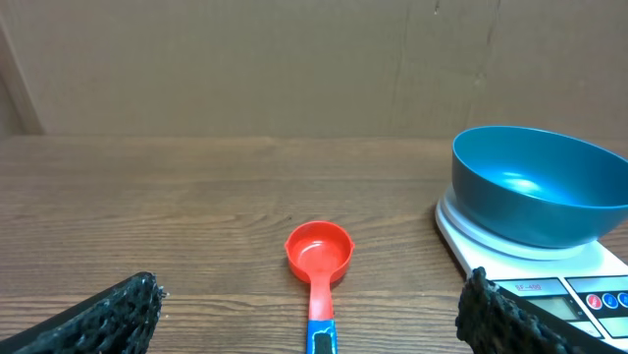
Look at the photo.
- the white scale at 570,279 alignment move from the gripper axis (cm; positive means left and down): -23.3, 13.8
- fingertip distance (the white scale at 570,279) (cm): 30.9
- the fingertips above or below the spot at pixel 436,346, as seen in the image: above
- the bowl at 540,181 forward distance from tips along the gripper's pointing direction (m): 0.268
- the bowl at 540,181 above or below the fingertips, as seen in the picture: above
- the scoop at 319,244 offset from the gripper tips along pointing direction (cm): 19.7
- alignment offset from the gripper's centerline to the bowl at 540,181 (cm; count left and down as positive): -27.0, 9.9
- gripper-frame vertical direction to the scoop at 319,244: down
